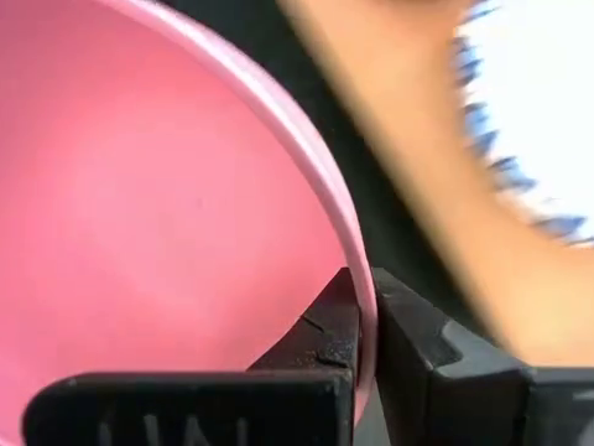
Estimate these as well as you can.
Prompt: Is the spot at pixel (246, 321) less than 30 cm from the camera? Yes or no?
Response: Yes

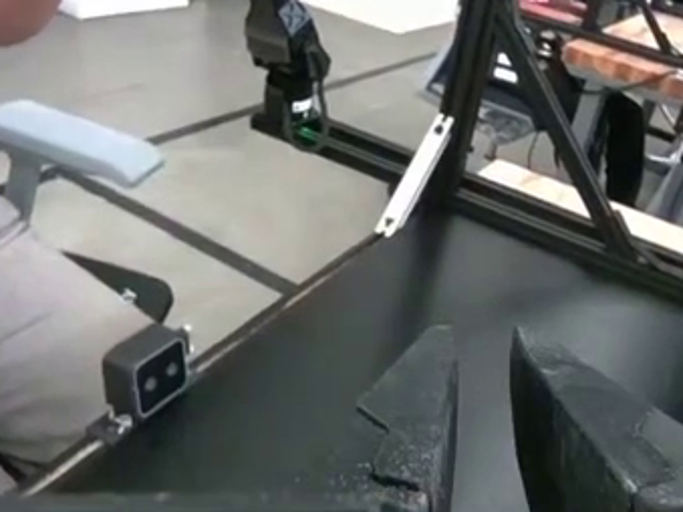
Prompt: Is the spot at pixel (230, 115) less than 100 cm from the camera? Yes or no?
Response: No

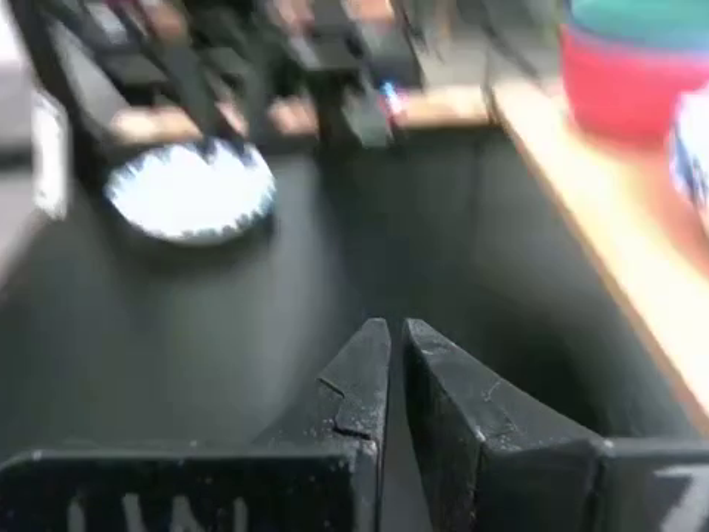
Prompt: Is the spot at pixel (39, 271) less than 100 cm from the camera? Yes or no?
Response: Yes

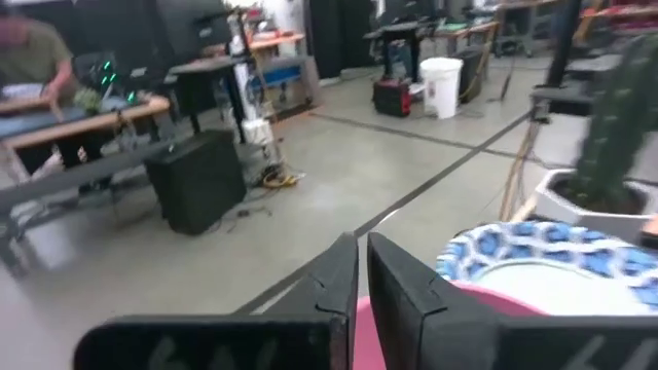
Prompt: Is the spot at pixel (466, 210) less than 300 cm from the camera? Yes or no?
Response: Yes

